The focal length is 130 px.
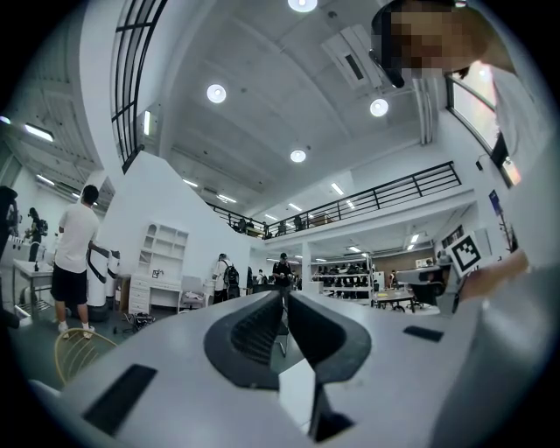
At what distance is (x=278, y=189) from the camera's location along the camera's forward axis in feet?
23.432

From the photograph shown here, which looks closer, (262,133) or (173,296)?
(173,296)

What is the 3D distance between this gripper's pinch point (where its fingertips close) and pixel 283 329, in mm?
1849

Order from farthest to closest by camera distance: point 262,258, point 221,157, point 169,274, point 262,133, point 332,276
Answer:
point 262,258 > point 221,157 > point 262,133 > point 332,276 > point 169,274

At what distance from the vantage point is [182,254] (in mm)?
2683

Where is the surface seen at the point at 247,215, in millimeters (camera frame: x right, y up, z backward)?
(-2433, 571, -9171)

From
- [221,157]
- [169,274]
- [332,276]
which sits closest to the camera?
[169,274]

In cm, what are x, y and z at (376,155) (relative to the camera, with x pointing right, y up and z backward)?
(342.3, 246.7, -382.4)

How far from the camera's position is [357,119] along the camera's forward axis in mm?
3627

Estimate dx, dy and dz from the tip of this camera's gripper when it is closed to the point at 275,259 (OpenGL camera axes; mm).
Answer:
(-414, -2267, -8247)

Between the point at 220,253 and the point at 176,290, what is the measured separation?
1559 millimetres

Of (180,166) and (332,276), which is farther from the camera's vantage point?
(180,166)

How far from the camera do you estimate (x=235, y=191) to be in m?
8.191

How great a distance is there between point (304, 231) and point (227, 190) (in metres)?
5.932

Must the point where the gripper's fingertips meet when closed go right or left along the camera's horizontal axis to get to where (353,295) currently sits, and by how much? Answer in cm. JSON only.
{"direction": "right", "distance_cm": 244.7}

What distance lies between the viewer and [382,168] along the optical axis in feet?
12.341

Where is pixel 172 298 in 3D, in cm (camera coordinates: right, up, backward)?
(-255.0, -176.8, -232.3)

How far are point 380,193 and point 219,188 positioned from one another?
850.1cm

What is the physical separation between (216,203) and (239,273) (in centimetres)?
700.1

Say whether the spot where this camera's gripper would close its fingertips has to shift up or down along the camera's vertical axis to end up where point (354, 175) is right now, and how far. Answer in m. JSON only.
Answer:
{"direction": "up", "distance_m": 1.898}

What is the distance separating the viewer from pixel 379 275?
655.1 centimetres

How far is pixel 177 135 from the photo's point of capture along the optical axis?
14.249ft

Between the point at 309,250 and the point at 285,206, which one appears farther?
the point at 285,206

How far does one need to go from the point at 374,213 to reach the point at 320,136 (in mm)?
3580

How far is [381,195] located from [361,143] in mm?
2364

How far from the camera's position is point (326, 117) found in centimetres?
381.9

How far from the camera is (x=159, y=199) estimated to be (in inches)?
100.75
